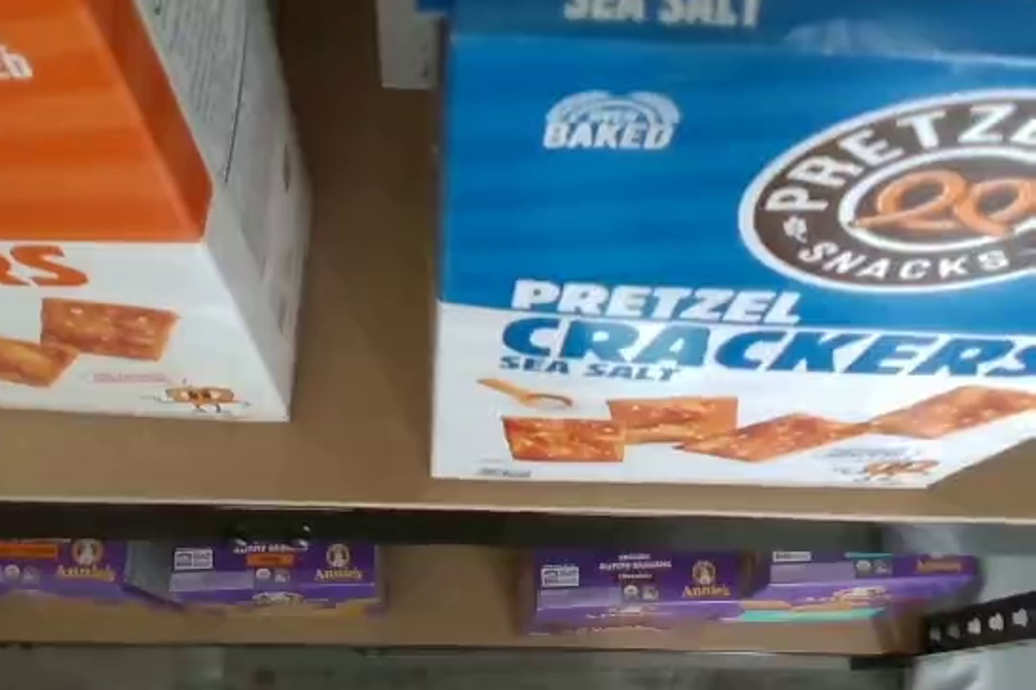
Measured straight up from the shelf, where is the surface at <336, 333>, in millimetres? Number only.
0

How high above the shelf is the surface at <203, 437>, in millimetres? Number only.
0

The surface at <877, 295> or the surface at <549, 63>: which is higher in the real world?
surface at <549, 63>

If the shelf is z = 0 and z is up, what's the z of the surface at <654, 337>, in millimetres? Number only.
124

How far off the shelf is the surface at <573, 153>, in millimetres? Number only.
188

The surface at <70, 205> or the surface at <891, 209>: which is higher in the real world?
surface at <891, 209>

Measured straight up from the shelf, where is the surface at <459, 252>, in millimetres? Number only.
156

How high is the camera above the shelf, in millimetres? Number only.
326

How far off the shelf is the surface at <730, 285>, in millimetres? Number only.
148

